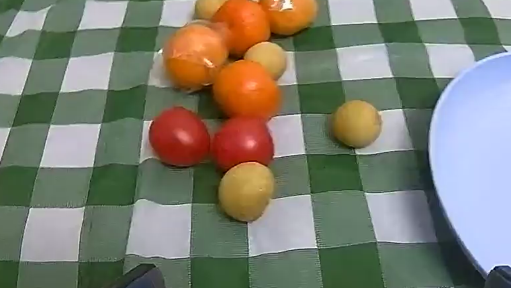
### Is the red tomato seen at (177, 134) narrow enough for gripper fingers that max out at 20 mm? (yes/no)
No

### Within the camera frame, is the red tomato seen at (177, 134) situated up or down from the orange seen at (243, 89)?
down

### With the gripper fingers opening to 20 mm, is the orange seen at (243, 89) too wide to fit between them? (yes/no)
Yes

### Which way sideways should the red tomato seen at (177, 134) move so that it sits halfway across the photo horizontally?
right

